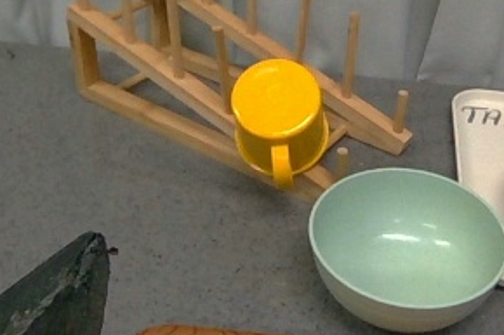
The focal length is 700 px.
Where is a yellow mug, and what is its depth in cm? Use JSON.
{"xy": [282, 131], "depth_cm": 50.5}
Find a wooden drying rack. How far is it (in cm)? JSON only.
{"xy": [150, 61], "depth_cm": 61.1}
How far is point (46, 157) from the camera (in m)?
0.617
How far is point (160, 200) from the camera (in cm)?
57.3
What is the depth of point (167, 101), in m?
0.699
